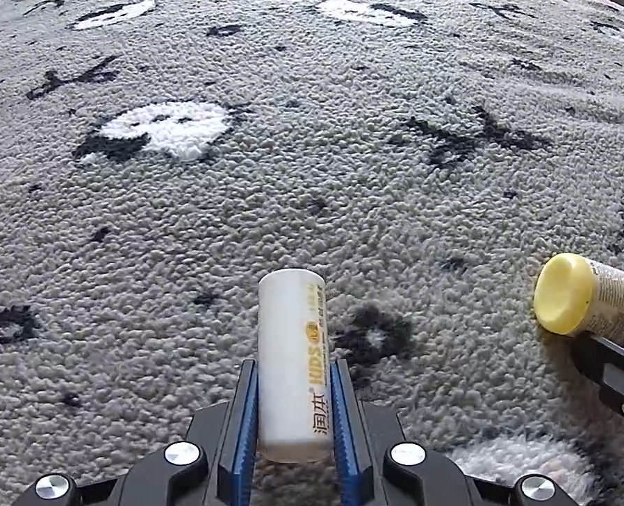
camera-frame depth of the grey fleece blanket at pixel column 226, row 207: About 7.5 inches.
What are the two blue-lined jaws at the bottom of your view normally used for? They are used for gripping and holding objects.
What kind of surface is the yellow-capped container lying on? A fluffy grey patterned fabric
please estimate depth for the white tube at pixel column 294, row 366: Maybe 4.1 inches.
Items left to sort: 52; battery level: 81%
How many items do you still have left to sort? 52 items
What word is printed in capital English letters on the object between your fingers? The word KIDS is printed on it in yellow-orange letters.
